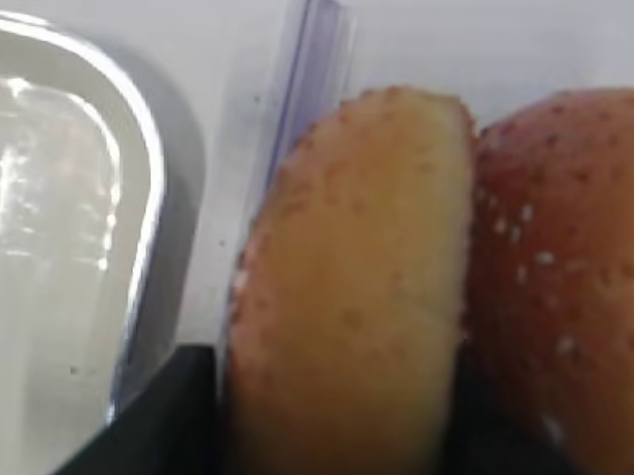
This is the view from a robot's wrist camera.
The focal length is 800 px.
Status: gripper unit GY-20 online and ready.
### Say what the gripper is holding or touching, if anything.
Apparently a tan, reddish-edged food-like item

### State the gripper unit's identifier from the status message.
GY-20

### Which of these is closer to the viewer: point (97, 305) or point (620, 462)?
point (620, 462)

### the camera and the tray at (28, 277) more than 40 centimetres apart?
no

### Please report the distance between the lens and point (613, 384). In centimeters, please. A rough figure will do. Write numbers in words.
ten centimetres

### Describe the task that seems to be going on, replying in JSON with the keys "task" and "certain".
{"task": "picking up or moving a reddish-brown, food-like item near a shiny metal tray", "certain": false}

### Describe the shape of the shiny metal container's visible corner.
Rounded

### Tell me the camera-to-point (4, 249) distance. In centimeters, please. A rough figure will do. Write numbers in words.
eighteen centimetres

